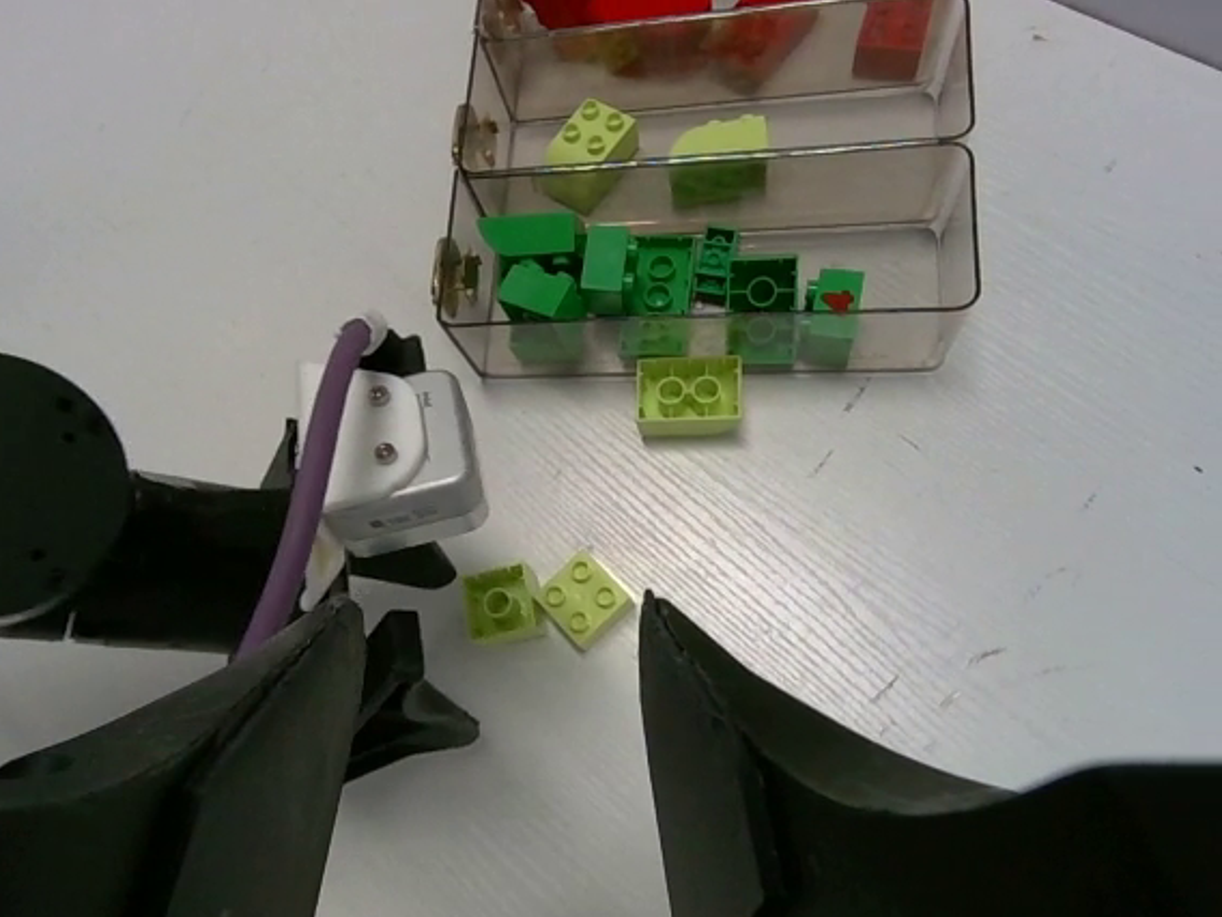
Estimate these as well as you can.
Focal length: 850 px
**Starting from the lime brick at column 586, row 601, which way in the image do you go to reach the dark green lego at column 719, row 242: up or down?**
Up.

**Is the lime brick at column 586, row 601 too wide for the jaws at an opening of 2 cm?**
Yes.

